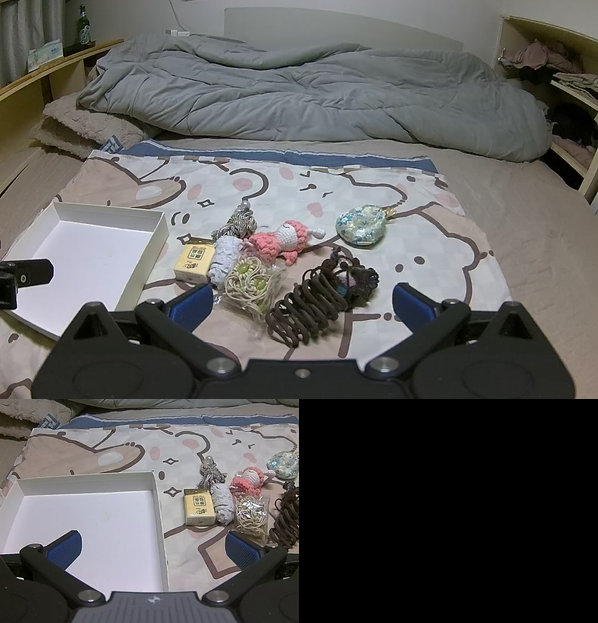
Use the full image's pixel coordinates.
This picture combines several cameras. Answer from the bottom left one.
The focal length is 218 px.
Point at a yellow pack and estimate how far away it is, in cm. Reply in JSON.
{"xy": [198, 507], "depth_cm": 39.2}
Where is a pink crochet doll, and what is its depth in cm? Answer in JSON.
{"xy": [247, 480], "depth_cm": 41.3}
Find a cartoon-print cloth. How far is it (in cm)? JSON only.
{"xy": [125, 449], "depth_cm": 56.6}
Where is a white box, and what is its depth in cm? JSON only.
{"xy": [87, 519], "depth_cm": 40.7}
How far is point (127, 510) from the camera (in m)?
0.426
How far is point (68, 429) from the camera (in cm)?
60.1
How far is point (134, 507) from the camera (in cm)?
43.0
